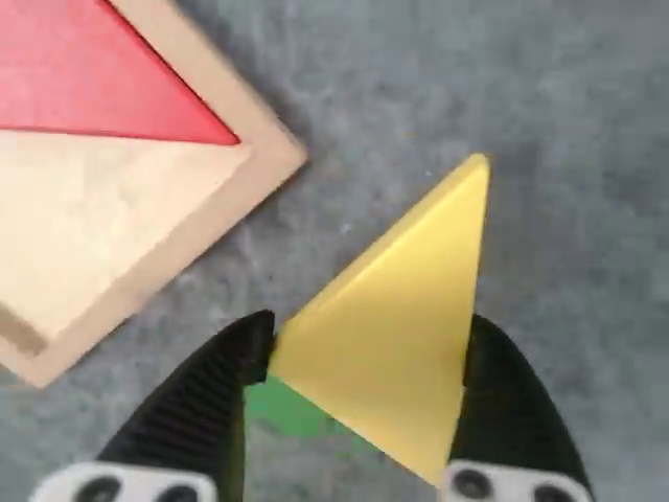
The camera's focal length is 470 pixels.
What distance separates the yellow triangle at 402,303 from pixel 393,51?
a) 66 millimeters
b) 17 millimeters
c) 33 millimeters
a) 66 millimeters
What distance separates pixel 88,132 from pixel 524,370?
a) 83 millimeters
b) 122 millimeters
b) 122 millimeters
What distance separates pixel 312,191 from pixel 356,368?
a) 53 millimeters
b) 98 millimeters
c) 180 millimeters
a) 53 millimeters
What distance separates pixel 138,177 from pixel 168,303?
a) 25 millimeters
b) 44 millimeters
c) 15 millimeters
b) 44 millimeters
